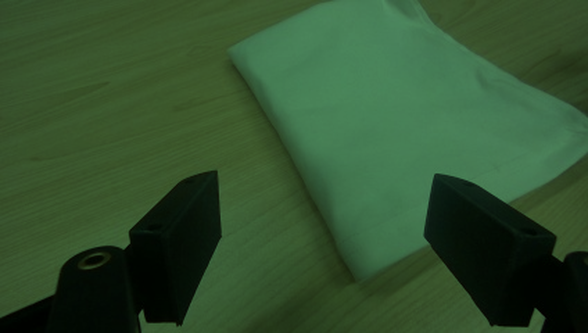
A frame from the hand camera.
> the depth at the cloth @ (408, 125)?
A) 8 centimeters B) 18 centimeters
B
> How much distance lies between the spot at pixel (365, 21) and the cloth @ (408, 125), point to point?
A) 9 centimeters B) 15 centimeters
A
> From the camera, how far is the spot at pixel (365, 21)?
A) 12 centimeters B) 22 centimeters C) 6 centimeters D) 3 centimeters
B
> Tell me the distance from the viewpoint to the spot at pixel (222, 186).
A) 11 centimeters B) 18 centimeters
B
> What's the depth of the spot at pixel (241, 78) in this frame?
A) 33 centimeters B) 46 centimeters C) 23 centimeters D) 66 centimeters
C
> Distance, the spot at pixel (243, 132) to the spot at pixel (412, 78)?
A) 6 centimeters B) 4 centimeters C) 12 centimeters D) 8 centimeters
C
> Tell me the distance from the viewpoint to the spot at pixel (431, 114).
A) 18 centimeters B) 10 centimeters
A
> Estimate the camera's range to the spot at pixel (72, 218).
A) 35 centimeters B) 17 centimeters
B
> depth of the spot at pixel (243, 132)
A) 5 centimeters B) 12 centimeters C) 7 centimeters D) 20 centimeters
D
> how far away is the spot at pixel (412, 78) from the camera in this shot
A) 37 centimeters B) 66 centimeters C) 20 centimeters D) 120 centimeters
C
